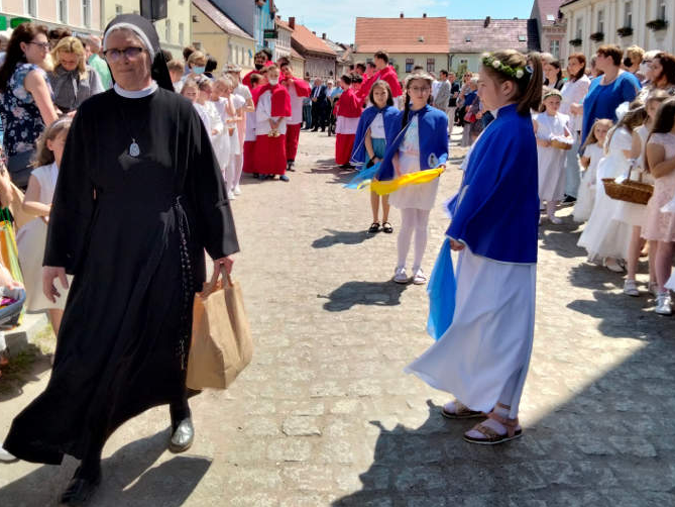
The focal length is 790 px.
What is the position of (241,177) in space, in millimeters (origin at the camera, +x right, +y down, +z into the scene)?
(-1964, -1560, 16202)

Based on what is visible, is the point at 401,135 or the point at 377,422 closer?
the point at 377,422

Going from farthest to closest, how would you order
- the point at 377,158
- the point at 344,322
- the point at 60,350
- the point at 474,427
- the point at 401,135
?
1. the point at 377,158
2. the point at 401,135
3. the point at 344,322
4. the point at 474,427
5. the point at 60,350

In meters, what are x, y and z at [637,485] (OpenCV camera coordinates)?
(1.43, 1.11, 3.85)

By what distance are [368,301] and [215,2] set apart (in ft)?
201

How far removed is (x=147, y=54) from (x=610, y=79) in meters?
8.03

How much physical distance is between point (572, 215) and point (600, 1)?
3701cm

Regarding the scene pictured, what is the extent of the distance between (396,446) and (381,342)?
1.77 metres

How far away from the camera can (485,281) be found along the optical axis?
4242 millimetres

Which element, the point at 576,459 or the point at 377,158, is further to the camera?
the point at 377,158

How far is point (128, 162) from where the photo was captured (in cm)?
349

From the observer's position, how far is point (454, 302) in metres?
4.60

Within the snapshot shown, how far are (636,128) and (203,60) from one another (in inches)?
276

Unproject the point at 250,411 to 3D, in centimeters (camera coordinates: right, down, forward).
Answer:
(-52, 94, 471)

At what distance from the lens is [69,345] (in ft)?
11.7

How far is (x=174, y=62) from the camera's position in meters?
9.66

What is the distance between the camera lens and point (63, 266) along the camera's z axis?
142 inches

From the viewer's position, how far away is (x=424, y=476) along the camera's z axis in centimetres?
392

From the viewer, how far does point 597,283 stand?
7880 mm

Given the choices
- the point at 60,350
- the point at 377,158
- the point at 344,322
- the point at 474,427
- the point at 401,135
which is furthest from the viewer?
the point at 377,158

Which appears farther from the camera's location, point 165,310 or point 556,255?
point 556,255

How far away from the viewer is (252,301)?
7.17 meters

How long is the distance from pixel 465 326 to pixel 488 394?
37 centimetres
